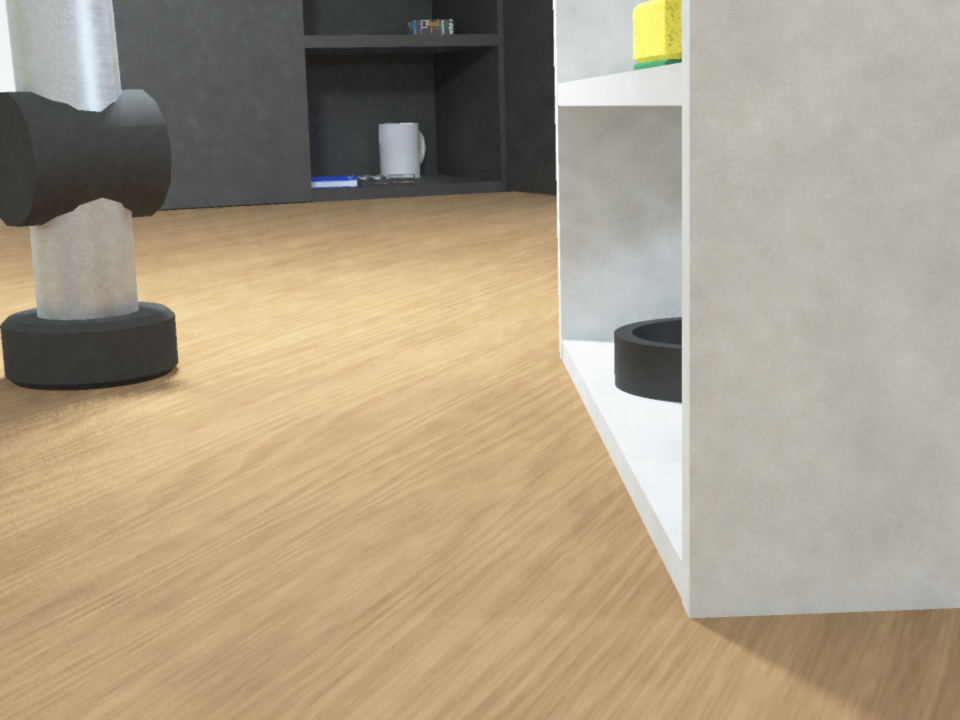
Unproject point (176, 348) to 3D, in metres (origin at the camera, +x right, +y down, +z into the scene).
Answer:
(-0.168, -0.006, 0.758)

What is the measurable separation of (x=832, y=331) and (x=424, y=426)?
10.93 inches

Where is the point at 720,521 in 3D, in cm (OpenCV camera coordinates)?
(6.6, 4.4, 37.3)

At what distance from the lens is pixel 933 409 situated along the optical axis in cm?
37.0

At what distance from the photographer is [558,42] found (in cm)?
72.9

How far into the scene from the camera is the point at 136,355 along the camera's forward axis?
72.2cm

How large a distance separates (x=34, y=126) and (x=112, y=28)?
0.076 metres

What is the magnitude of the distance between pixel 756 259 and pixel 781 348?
0.99 inches

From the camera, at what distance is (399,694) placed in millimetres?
335

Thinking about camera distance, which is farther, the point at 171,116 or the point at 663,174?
the point at 171,116

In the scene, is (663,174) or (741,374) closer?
(741,374)

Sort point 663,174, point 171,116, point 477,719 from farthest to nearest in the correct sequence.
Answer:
1. point 171,116
2. point 663,174
3. point 477,719

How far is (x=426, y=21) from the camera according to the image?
219.8 cm

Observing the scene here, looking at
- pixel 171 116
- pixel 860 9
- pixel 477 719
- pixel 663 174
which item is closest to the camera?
pixel 477 719

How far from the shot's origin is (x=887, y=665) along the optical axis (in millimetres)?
343

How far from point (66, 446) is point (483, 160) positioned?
1721 mm

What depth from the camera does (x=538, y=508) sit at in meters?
0.484

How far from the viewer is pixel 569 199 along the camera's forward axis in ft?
2.441

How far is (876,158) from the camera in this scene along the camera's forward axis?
357mm

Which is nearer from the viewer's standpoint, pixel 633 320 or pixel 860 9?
pixel 860 9

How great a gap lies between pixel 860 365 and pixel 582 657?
107 millimetres

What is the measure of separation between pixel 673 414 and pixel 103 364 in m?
0.311

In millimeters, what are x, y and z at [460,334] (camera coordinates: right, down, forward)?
(-12, -16, 855)
